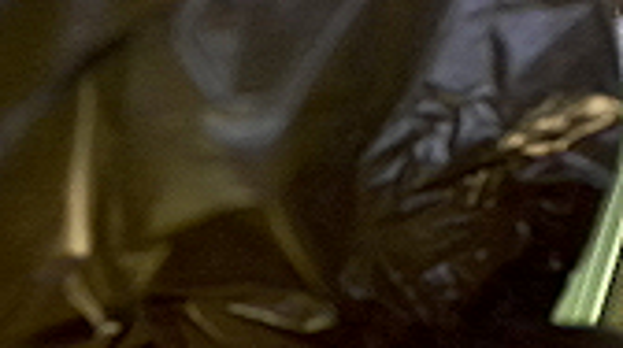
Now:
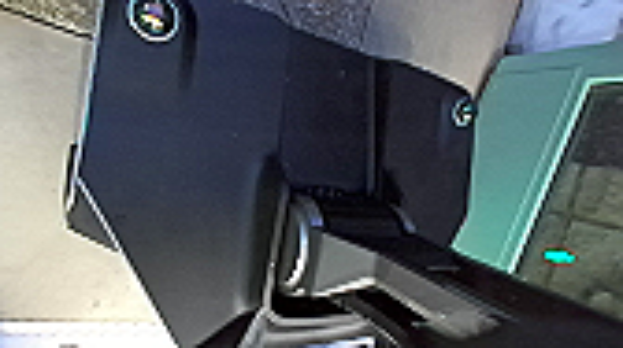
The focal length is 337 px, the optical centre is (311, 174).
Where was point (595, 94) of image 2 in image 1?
out of view
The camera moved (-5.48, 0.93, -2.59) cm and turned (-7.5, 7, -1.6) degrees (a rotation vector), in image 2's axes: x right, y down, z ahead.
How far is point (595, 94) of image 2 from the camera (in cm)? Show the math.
Match in image 1: out of view, so can't triangulate
Depth by eye ≈ 72.9 cm
